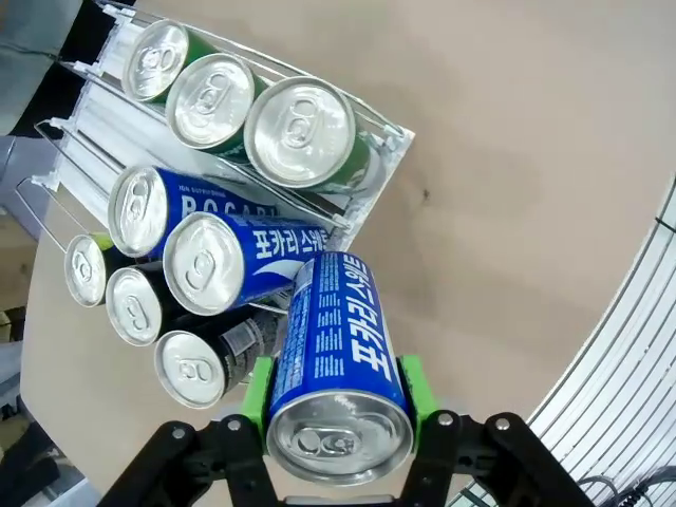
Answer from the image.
Measured point to point, the slim blue-and-white drink can @ (336, 358) and the spot at (111, 277) are 17.9 centimetres apart.
The distance from the camera to the slim blue-and-white drink can @ (336, 358) is 12.1 centimetres.
Checking the spot at (546, 374) against the spot at (182, 199), the farther from the camera turns out to be the spot at (546, 374).
In the depth comparison of the spot at (111, 277) and the spot at (479, 185), the closer one is the spot at (111, 277).
The estimated distance from the spot at (150, 90) to the spot at (506, 275) is 28.5 centimetres.
In this photo, of the spot at (506, 275) and the spot at (150, 90), the more distant one is the spot at (506, 275).
The range from the camera to the spot at (43, 325) is 42.7 centimetres.
The direct distance between the spot at (546, 374) and the spot at (182, 199) works out to 31.0 centimetres.
